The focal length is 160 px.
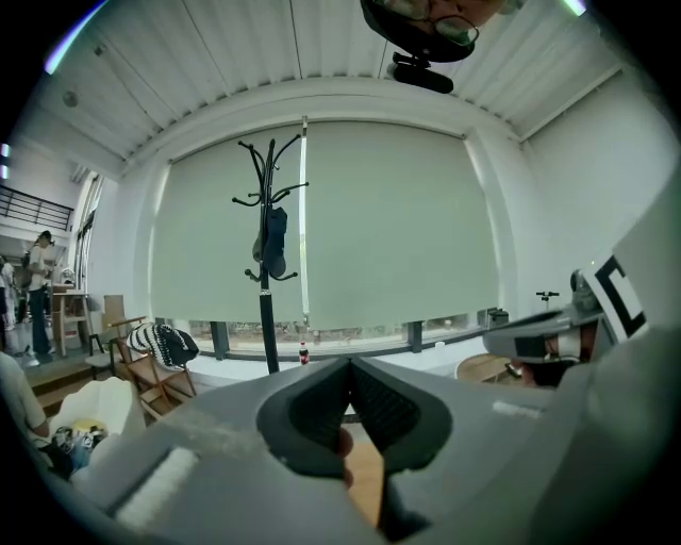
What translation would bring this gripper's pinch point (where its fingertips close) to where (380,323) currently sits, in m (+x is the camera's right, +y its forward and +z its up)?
(0.247, 0.984, -0.282)

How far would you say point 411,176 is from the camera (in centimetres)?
116.3

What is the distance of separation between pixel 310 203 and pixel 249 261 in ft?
2.032

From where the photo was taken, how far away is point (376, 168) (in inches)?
45.47

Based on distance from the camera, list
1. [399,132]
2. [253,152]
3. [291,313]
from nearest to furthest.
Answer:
[253,152]
[291,313]
[399,132]

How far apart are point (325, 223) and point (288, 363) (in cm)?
109.7

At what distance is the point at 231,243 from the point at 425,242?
1.490 metres

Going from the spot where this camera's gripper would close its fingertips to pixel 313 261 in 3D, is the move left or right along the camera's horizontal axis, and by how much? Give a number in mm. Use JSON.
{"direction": "left", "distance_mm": 222}

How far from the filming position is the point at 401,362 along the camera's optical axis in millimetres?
1038

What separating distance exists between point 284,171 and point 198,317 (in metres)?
1.405

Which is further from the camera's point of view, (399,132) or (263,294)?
(399,132)

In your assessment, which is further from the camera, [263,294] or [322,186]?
[322,186]

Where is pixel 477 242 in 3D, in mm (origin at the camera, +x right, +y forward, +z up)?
(1164, 1158, 294)

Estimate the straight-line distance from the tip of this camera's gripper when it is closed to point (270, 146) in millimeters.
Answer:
943

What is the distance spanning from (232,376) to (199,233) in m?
1.173

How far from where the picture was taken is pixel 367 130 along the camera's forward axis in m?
1.177

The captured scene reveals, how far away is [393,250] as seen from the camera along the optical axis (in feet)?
3.688

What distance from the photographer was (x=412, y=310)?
1.108m

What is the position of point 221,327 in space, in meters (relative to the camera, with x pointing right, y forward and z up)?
(-1.046, 1.147, -0.443)

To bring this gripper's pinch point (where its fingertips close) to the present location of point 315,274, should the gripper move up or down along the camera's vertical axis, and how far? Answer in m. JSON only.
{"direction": "up", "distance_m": 0.063}

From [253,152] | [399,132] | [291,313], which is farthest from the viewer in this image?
[399,132]

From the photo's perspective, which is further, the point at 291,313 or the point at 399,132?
the point at 399,132

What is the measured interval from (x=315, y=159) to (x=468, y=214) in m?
1.404

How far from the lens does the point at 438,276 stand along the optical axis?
1.128 meters

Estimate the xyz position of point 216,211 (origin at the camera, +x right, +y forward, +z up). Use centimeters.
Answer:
(-107.4, 109.2, 54.3)

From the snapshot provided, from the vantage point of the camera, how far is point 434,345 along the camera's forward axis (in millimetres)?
1182

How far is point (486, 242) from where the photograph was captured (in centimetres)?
116.3
